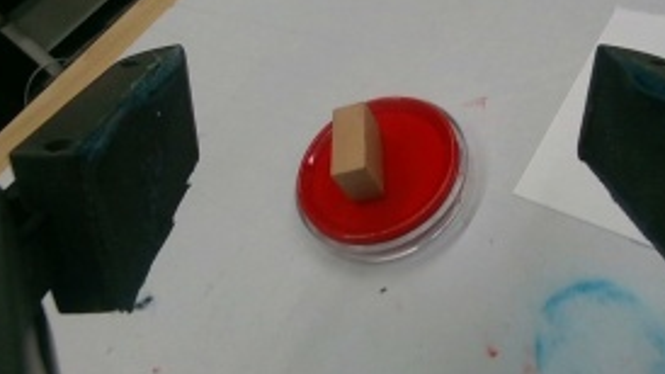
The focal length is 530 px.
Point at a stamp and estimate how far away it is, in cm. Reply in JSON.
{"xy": [357, 151], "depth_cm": 21.1}
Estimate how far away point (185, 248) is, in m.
0.26
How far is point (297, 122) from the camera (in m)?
0.29
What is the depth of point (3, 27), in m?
1.38
